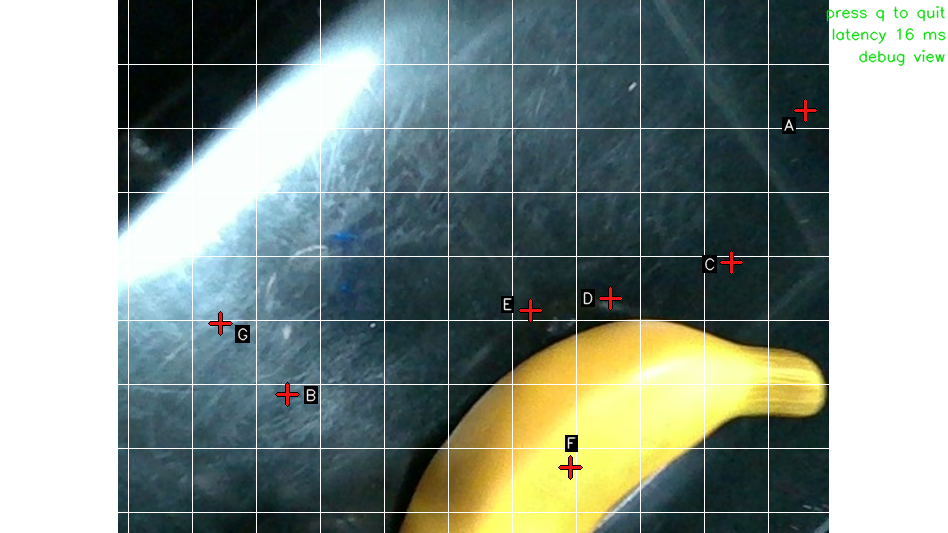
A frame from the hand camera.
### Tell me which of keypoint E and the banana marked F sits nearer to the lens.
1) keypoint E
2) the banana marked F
2)

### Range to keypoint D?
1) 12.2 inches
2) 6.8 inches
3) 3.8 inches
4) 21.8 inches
2)

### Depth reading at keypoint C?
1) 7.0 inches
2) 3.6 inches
1)

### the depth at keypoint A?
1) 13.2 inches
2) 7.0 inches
2)

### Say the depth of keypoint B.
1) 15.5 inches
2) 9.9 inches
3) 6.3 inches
3)

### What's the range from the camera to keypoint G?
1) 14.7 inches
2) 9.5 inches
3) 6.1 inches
3)

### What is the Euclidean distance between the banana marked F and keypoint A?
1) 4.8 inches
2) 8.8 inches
1)

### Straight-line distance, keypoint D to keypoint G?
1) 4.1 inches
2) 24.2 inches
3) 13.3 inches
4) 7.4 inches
1)

